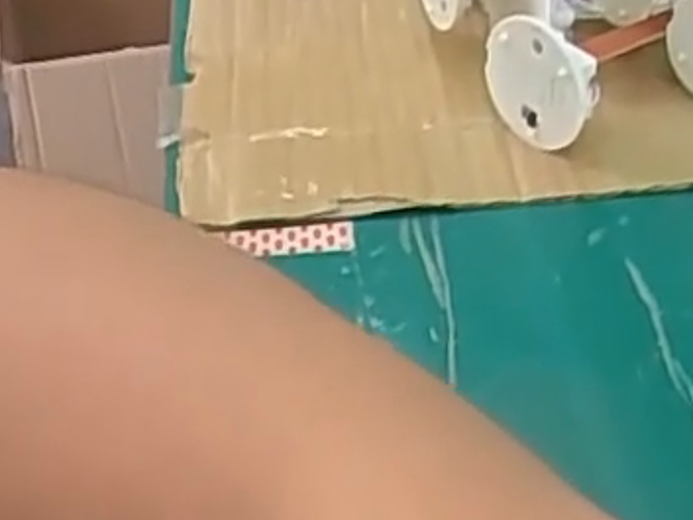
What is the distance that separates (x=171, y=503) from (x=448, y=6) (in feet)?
0.87

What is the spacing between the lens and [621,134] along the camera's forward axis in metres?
0.36

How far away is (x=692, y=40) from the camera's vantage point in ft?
1.20

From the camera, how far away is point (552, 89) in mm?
344

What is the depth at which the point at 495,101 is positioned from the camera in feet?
1.20

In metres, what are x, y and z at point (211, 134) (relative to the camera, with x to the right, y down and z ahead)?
(-0.041, -0.038, 0.379)

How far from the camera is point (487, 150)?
1.193 ft

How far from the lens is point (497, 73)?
0.36 m

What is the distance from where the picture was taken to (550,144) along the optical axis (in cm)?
35.6

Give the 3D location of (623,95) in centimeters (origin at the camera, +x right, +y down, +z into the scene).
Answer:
(8.7, -5.2, 38.5)

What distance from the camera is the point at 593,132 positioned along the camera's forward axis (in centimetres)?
36.1

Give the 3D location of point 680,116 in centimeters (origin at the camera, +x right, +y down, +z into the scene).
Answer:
(10.1, -4.3, 36.9)

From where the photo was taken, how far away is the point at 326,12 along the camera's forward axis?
438 millimetres
